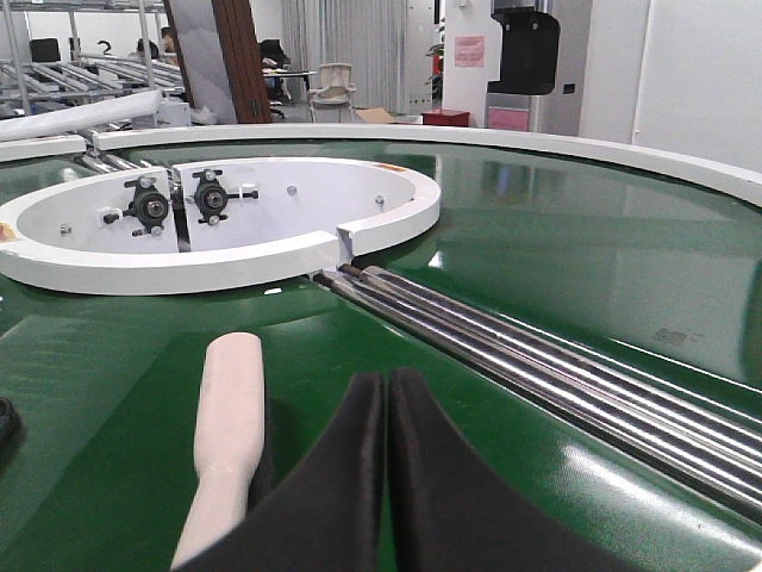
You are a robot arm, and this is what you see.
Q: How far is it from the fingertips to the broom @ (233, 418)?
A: about 22.3cm
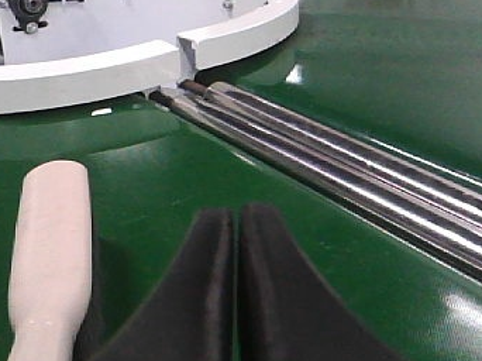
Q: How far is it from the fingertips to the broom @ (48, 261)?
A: about 22.4cm
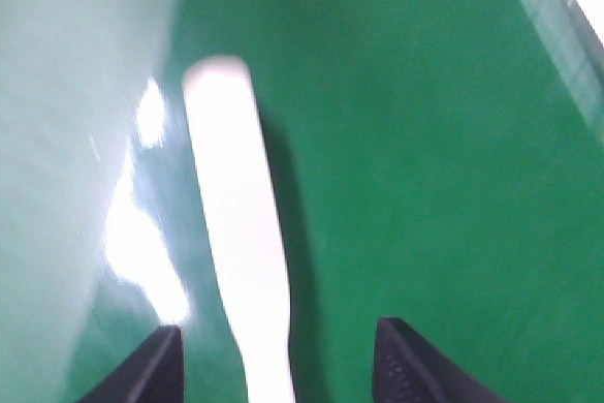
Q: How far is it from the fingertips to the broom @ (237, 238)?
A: about 15.2cm
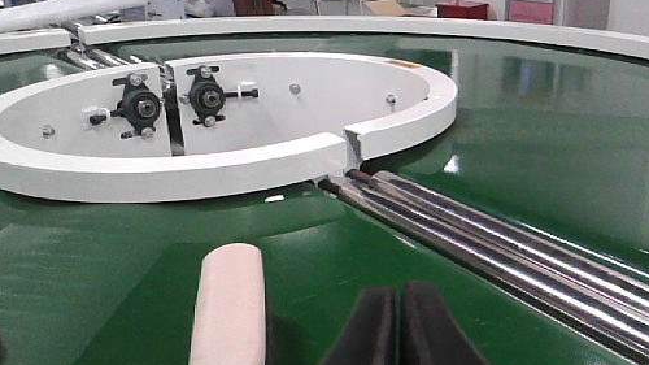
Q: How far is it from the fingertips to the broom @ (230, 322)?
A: about 23.5cm
